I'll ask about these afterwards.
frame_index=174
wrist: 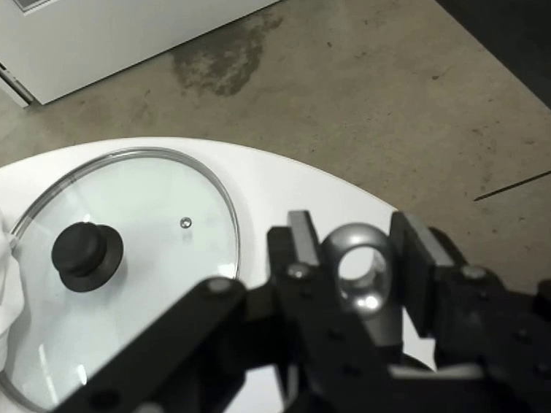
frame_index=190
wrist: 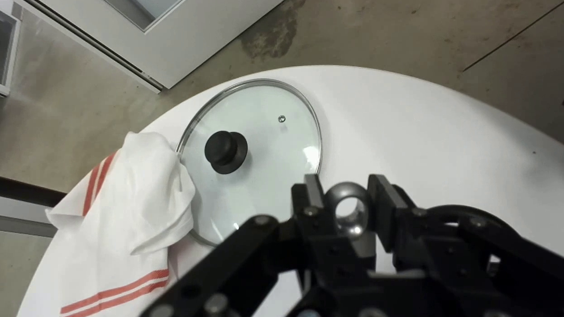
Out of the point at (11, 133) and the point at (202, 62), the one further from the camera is the point at (11, 133).
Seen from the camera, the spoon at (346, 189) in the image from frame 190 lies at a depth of 15.7cm.
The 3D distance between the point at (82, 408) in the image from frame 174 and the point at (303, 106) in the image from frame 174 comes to 148.3cm.
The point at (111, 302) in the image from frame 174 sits 45.4cm from the camera.
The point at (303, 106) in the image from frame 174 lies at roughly 152.8cm from the camera.
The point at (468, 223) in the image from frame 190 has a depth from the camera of 12.2cm.
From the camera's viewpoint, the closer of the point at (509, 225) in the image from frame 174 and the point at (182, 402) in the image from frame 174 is the point at (182, 402) in the image from frame 174.
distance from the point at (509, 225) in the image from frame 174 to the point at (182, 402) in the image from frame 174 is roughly 120.2cm
